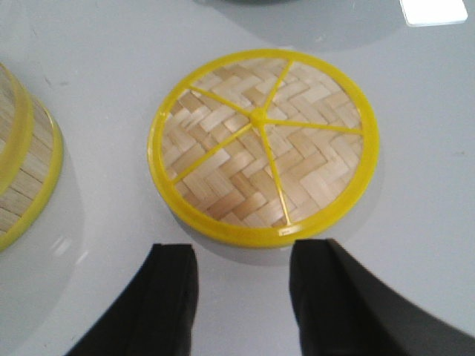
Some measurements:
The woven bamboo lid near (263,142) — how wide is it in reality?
approximately 0.216 meters
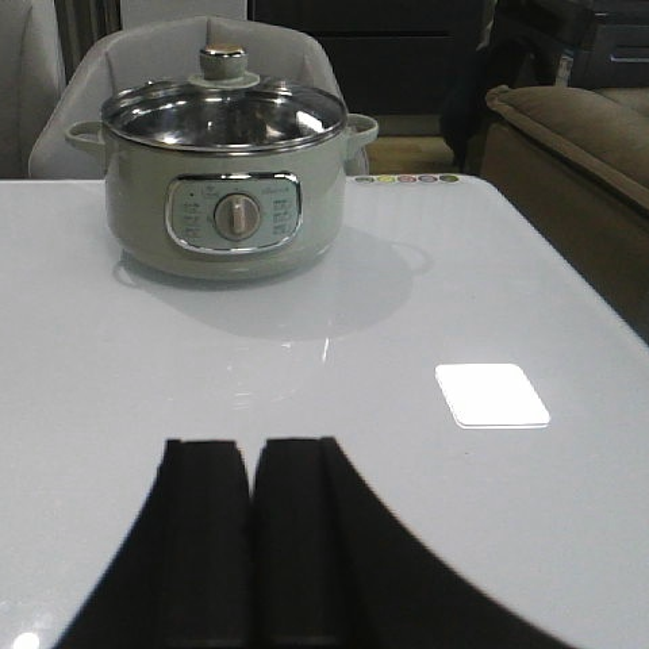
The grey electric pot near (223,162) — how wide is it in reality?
approximately 0.258 meters
